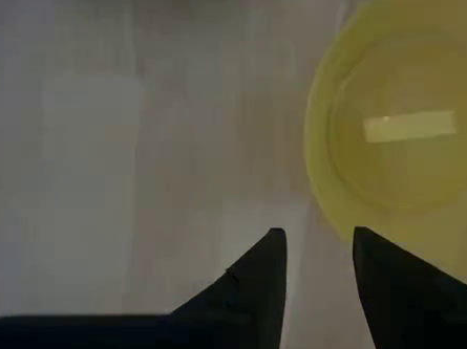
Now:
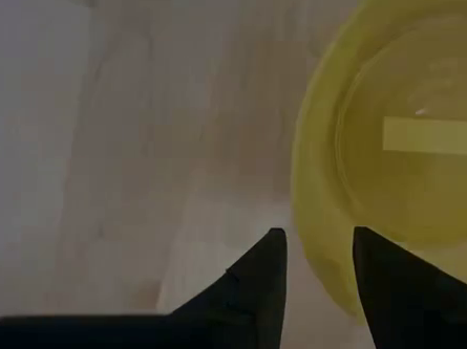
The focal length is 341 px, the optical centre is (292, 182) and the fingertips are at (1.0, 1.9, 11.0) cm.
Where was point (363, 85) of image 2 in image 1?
[343, 98]
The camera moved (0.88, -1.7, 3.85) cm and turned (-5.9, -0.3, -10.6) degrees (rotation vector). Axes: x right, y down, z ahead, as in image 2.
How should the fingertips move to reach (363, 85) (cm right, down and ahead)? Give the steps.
Match in image 1: (343, 98)
Lens distortion: small, but there's too little parallax to triangulate reliably
Estimated depth ≈ 11.9 cm
Right of the camera = (x − centre x) × depth ÷ focal length = (363 − 292) × 11.9 ÷ 341 = 2.5 cm
Down from the camera = (y − centre y) × depth ÷ focal length = (85 − 182) × 11.9 ÷ 341 = -3.4 cm
Offset = (right, down, depth) − fingertips = (2.5, -3.4, 11.9) − (1.0, 1.9, 11.0) = (1.5, -5.3, 0.9) cm
Between the fingers? no
